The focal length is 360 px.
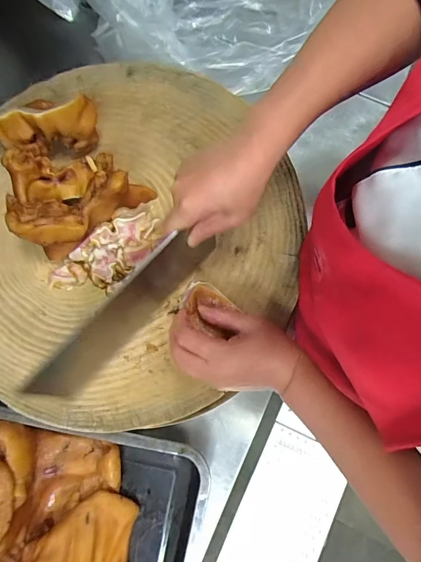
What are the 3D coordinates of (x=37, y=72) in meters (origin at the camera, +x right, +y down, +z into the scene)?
(-0.312, -0.379, 0.659)

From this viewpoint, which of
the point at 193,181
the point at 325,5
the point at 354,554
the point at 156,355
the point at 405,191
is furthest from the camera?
the point at 354,554

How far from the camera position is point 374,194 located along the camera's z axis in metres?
0.197

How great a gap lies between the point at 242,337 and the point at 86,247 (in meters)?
0.211

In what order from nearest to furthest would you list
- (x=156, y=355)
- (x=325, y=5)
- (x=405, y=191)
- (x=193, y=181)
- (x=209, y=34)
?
1. (x=405, y=191)
2. (x=193, y=181)
3. (x=156, y=355)
4. (x=325, y=5)
5. (x=209, y=34)

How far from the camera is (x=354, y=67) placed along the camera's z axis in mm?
276

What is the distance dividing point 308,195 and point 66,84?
37.9cm

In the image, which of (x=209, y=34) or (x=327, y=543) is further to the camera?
(x=327, y=543)

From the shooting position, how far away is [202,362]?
351 mm

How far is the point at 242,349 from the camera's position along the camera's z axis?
0.344 m

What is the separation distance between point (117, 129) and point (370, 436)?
0.460 m

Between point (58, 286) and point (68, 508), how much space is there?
279 mm

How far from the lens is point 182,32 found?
0.568m

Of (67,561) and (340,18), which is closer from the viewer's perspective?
(340,18)

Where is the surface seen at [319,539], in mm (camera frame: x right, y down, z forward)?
(359, 840, 1199)

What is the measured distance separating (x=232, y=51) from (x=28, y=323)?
436 millimetres

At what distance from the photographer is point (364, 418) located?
318 mm

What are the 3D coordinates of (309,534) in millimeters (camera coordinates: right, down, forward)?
(328, 830, 1207)

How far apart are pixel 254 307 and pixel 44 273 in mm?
256

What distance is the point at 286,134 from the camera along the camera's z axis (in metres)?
0.298

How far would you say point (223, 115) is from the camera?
18.57 inches

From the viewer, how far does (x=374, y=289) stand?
190 millimetres

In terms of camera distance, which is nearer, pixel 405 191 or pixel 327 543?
pixel 405 191
